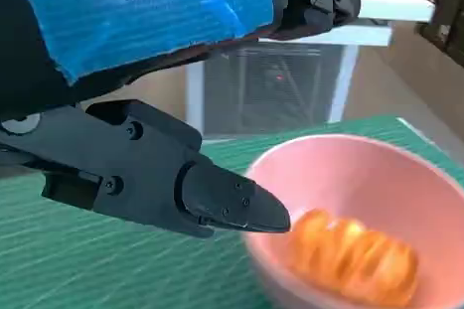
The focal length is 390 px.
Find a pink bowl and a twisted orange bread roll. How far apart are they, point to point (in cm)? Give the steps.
Pink bowl: pixel (453, 220), depth ~ 33.7 cm
Twisted orange bread roll: pixel (356, 258), depth ~ 33.4 cm
Offset in the image plane ~ 9.1 cm
Depth offset = 33.7 - 33.4 = 0.3 cm
Total distance = sqrt(offset in the image plane**2 + depth offset**2) = sqrt(9.1**2 + 0.3**2) = 9.1 cm
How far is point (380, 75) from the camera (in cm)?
246.3
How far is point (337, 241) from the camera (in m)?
0.341
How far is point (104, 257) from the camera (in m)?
0.347
